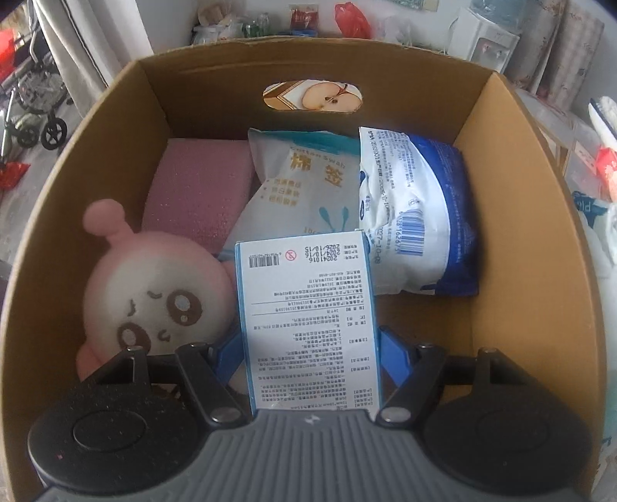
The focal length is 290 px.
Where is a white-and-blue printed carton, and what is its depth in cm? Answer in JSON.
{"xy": [305, 309], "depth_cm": 12.9}
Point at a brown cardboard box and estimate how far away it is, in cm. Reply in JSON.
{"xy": [540, 270], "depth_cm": 12.0}
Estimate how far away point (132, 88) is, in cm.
16.1
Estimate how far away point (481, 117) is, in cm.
16.8
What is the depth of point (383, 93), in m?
0.185
